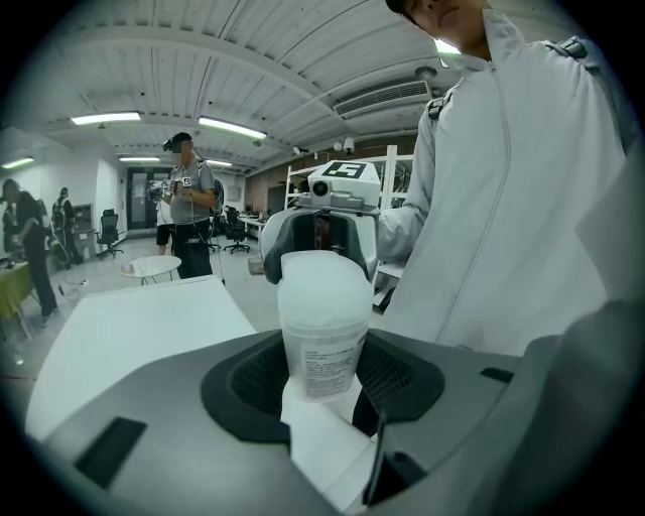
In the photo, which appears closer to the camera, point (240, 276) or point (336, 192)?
point (336, 192)

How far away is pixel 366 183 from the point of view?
6.66 inches

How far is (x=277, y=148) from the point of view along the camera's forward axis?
365.9 cm

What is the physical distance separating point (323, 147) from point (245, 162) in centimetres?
306.6

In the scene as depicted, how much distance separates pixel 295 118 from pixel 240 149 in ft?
8.447

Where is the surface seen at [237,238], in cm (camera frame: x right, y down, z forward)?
(-241.3, -44.3, 412.4)

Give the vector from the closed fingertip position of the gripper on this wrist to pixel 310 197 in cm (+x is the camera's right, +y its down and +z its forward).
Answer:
(-1.9, -12.3, 7.0)

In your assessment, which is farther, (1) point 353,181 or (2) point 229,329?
(2) point 229,329

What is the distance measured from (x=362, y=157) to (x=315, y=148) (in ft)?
4.672

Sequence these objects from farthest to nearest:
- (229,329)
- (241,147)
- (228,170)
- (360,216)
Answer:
(228,170), (241,147), (229,329), (360,216)

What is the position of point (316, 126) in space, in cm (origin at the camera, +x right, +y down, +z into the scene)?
(-7.1, -272.7, 271.9)

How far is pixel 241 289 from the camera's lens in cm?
220.2

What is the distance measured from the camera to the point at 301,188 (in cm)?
291.9

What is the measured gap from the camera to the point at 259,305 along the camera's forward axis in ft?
6.270

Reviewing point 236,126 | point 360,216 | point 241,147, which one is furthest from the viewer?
point 241,147

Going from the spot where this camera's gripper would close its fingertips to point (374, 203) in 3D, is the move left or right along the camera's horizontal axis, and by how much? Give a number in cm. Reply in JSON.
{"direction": "right", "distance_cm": 5.9}

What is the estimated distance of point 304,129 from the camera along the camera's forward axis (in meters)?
2.882

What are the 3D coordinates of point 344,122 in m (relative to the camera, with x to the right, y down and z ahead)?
(0.398, -2.186, 2.068)

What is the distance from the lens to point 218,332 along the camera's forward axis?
0.345 m

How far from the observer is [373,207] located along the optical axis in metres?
0.177

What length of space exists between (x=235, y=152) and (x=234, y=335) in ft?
19.111

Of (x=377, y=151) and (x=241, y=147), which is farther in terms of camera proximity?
(x=241, y=147)

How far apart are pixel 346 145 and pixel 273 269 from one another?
2587mm

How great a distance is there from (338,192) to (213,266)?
3484mm

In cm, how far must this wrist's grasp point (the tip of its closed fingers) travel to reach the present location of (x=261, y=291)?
237.7

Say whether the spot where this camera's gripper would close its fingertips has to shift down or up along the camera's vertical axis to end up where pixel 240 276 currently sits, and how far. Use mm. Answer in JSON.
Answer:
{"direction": "down", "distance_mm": 370}

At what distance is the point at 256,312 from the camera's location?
5.801 ft
